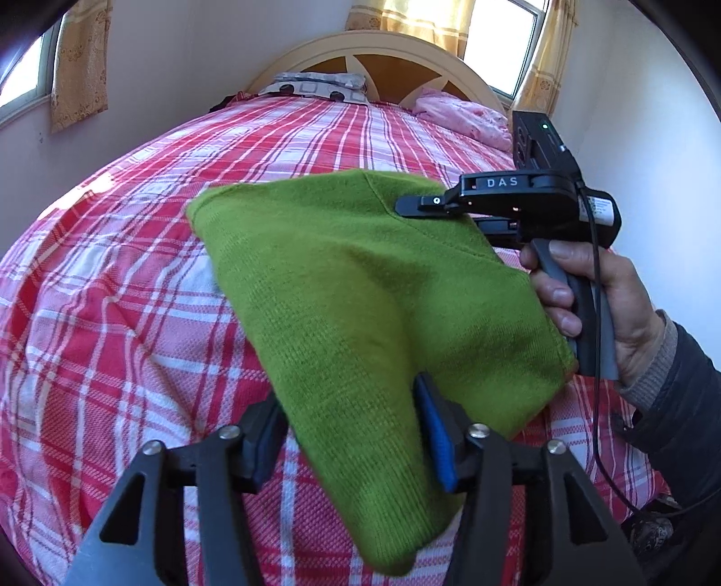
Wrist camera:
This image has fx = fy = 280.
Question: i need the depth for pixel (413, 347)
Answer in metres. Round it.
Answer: around 0.14 metres

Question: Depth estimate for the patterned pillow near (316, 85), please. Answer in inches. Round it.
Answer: around 44 inches

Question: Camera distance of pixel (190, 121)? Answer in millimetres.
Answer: around 655 millimetres

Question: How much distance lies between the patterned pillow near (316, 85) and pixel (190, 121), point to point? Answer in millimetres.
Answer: around 798 millimetres

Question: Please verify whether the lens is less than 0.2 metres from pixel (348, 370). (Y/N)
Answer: Y

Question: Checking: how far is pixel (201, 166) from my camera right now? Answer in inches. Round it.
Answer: around 14 inches

